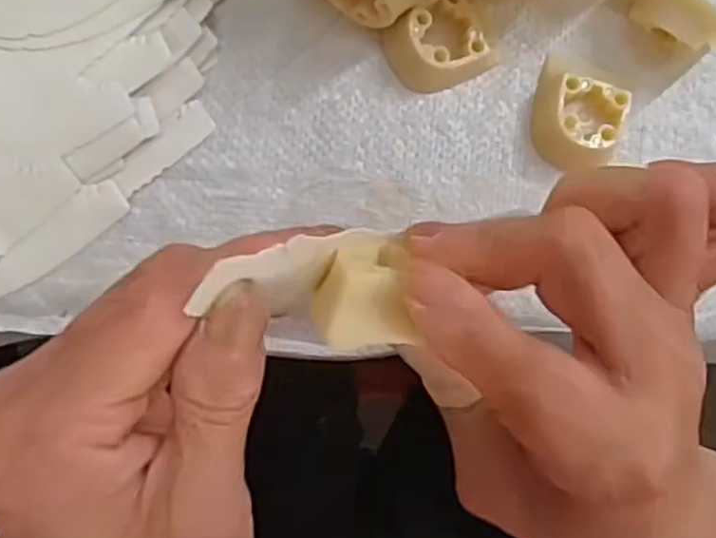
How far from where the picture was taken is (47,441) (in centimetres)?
15.3

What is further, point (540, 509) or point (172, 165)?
point (172, 165)

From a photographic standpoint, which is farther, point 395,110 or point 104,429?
point 395,110

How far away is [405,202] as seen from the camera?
11.50 inches

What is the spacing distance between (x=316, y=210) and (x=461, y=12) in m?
0.098

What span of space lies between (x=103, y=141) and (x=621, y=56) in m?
0.213

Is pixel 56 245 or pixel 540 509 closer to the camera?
pixel 540 509

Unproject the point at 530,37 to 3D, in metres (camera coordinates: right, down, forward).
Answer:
(0.074, -0.099, 0.298)

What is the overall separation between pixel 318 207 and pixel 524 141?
0.090m

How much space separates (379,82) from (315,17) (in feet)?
0.122

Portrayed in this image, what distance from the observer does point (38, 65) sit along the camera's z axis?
275 millimetres

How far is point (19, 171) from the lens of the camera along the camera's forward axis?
0.903ft

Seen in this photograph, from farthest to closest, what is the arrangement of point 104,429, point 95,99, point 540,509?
point 95,99 → point 540,509 → point 104,429

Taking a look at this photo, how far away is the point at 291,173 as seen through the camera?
0.950ft

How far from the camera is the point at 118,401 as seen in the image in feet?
0.523

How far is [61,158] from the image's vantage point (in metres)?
0.275

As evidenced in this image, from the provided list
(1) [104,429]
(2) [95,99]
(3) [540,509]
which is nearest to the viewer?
(1) [104,429]

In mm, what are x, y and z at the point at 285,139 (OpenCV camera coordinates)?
(-28, -52, 289)

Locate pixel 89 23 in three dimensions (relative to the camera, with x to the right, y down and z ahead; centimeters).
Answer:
(-9.9, -9.2, 27.4)

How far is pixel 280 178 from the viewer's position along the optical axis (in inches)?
11.37

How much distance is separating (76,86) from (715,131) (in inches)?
10.30

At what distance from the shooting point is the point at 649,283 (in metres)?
0.167
